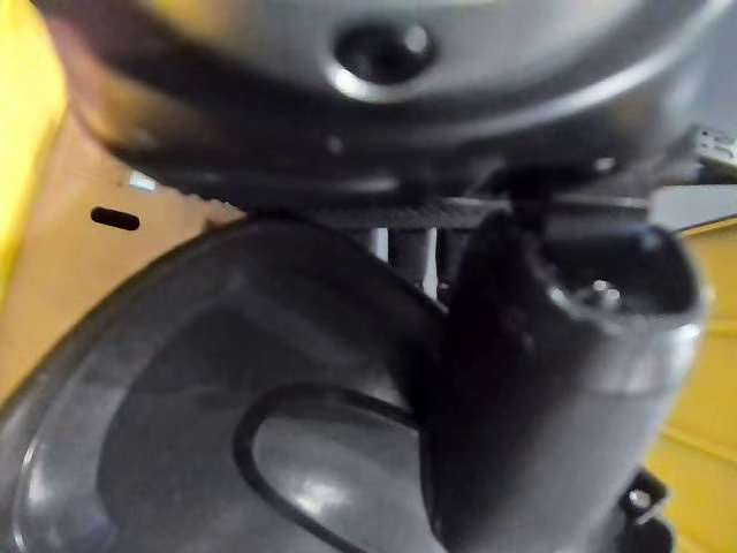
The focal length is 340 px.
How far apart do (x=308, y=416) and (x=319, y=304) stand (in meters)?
0.024

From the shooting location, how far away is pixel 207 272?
0.071 meters

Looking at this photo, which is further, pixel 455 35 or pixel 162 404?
pixel 162 404

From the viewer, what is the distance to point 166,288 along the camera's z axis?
77 millimetres

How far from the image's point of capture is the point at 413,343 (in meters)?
0.068

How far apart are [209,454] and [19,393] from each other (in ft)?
0.118

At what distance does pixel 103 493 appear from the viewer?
0.066 metres

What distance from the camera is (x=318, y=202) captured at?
0.062m

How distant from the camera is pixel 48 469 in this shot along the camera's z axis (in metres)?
0.060

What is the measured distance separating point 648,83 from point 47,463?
0.113 metres

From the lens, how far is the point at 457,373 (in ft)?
0.171

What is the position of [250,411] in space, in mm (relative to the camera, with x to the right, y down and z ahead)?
(-28, 24, 71)

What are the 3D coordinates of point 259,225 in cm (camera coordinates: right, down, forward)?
(-2.5, -1.4, 7.0)

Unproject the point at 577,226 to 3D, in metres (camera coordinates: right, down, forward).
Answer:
(0.024, -0.009, 0.043)

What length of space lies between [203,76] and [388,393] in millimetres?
58

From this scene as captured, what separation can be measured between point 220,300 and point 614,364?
67 mm

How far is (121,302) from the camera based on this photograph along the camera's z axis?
7.5cm

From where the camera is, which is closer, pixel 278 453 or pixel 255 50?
pixel 255 50

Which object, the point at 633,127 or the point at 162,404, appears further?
the point at 162,404

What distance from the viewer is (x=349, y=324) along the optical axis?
70 mm
